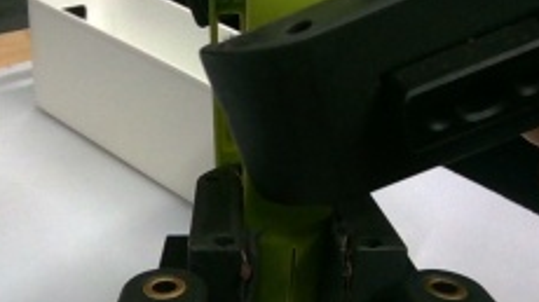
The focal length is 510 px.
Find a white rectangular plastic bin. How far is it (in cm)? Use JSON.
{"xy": [123, 85], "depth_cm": 33.7}
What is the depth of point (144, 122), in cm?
34.1
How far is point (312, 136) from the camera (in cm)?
6.1
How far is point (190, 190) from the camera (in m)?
0.345
